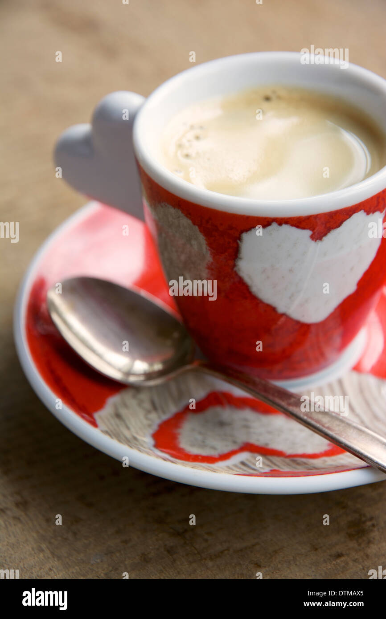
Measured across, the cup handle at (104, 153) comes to 2.7 cm.
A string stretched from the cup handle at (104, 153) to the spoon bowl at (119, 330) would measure 4.4 cm.
